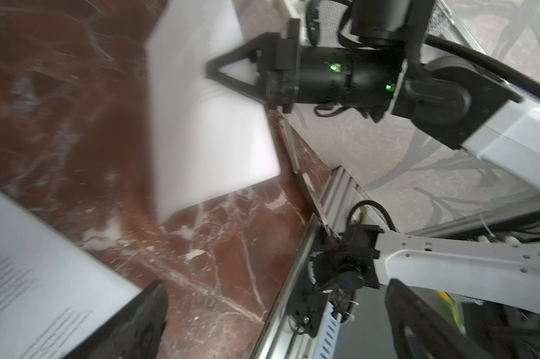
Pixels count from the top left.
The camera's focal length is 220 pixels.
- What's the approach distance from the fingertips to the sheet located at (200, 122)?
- Estimated 18.6 cm.
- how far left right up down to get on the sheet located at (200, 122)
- Shift it 8.3 cm to the left and 1.5 cm up.
